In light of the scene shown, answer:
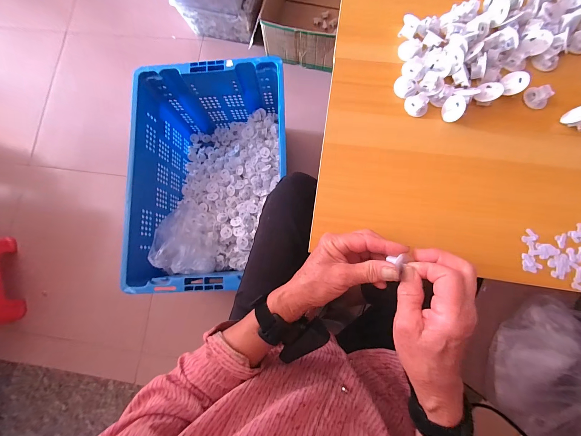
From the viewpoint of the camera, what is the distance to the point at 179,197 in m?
0.858

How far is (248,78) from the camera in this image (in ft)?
2.327

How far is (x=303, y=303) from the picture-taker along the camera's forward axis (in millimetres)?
298

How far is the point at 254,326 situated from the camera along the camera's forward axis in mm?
317

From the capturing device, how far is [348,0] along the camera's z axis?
41.4 centimetres

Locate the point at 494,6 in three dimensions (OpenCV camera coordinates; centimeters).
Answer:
(29.6, -30.7, 37.1)

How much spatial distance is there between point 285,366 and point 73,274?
4.419ft

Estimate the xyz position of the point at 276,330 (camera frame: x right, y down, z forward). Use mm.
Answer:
(-17, 136, 309)

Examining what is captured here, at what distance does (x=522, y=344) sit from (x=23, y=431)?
1.706m

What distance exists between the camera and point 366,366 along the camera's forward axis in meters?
0.415

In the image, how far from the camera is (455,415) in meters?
0.238

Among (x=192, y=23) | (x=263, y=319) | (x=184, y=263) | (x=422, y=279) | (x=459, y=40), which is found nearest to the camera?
(x=422, y=279)

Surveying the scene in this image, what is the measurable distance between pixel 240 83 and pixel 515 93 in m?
0.621

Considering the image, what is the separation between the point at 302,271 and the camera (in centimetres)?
30.0

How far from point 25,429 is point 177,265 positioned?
1.007 metres

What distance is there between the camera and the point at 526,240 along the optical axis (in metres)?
0.337

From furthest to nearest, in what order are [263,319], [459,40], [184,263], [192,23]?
[192,23] > [184,263] > [459,40] > [263,319]

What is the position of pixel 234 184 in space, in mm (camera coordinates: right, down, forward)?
(-174, -103, 797)

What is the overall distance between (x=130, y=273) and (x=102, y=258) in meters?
1.018

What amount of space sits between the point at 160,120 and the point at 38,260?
0.833m

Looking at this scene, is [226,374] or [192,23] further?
[192,23]

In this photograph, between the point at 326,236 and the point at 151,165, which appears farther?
the point at 151,165

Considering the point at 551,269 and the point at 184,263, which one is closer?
the point at 551,269
